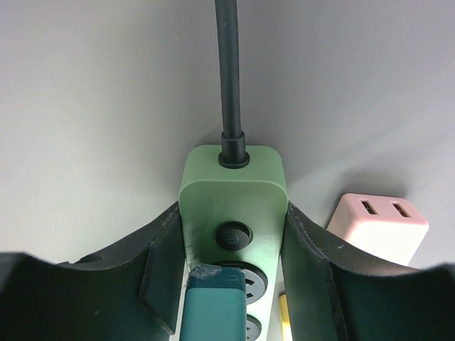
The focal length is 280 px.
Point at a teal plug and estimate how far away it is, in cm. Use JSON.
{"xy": [213, 305], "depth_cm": 11.0}
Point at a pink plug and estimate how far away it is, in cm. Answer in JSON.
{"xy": [377, 227], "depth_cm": 13.4}
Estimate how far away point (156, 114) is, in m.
0.12
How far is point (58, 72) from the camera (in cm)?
11.4
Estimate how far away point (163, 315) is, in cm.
9.5
